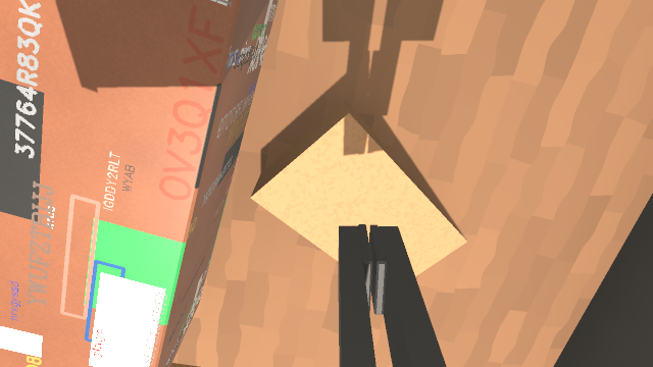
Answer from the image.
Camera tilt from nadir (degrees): 23°
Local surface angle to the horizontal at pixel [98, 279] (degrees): 0°
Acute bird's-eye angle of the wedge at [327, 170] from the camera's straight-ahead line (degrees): 42°
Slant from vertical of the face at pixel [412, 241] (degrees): 74°
